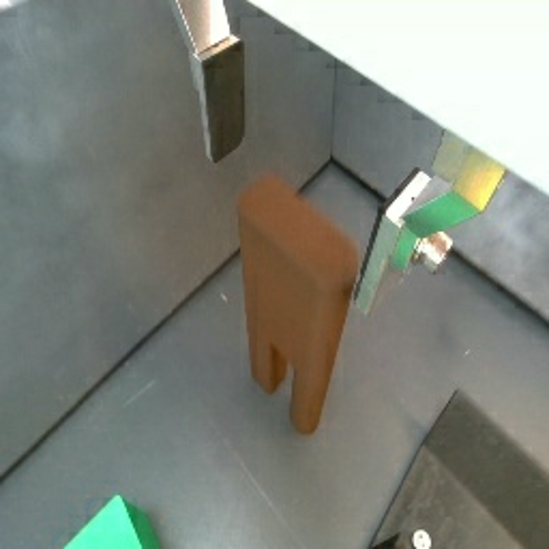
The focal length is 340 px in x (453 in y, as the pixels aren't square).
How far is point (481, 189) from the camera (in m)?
0.086
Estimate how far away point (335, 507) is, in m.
0.238
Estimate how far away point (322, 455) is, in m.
0.254
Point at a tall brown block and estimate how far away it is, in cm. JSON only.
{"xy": [301, 269], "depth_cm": 14.7}
